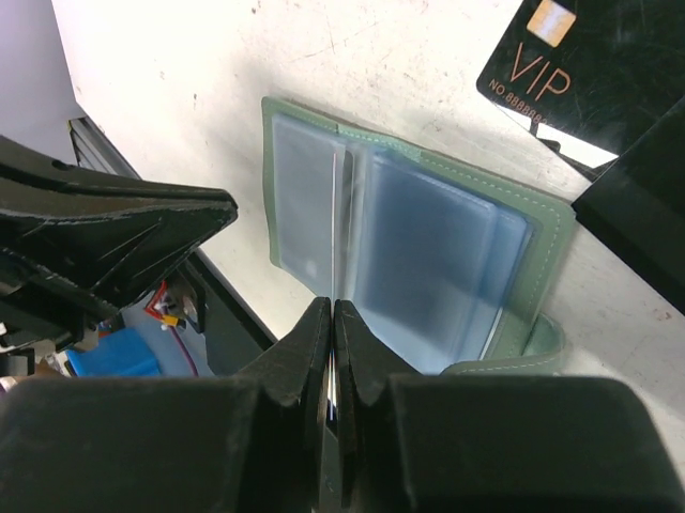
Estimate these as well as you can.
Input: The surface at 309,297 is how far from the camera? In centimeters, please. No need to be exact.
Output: I'd estimate 26 centimeters.
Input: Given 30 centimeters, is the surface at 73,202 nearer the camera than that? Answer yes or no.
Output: Yes
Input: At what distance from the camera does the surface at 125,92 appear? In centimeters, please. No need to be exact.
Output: The depth is 39 centimeters.
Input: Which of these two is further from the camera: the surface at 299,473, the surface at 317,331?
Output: The surface at 317,331, I'd say.
